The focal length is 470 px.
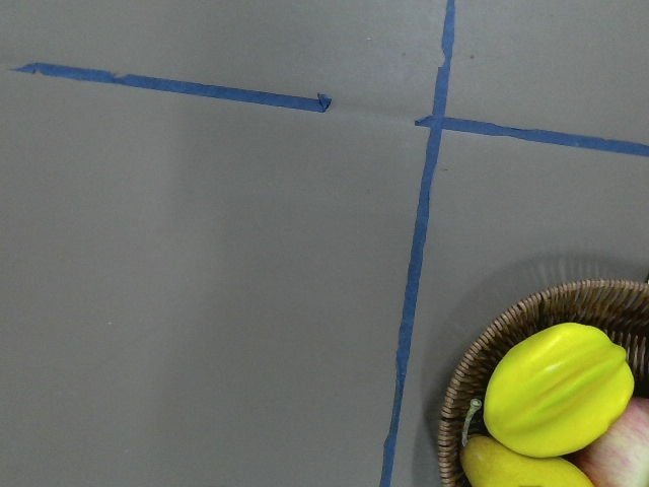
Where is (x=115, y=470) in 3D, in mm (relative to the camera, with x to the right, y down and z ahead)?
(-164, 178, 365)

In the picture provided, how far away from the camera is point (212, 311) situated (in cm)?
37.1

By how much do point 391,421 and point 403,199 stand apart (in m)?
0.173

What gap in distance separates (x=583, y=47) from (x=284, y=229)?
282mm

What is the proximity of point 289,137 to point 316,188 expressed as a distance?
4.7 cm

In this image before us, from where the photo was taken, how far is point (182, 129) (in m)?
0.381

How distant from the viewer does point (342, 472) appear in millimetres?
360

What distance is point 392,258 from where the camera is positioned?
370 millimetres

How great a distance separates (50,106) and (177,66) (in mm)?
110

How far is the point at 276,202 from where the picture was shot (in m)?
0.375

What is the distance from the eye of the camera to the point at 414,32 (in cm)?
38.1

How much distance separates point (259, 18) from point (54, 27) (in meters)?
0.172

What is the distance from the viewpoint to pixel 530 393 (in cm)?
29.6

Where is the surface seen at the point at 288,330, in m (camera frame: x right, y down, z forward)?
(-0.029, 0.069, 0.368)

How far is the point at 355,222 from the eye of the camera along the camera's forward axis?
37.2 cm

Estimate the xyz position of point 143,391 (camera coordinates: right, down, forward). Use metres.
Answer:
(-0.143, 0.117, 0.368)

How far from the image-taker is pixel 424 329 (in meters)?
0.365

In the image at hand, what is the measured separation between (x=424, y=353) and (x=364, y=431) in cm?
7.6
